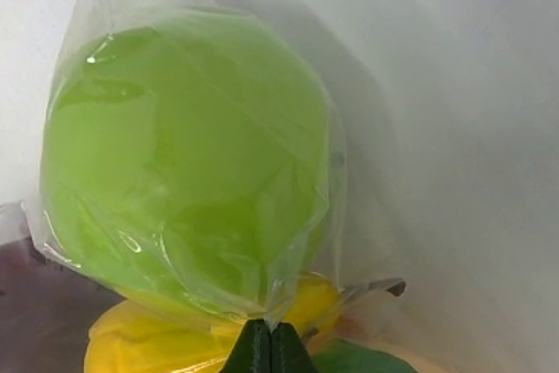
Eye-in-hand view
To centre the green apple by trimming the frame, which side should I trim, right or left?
right
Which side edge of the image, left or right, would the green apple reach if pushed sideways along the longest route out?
right
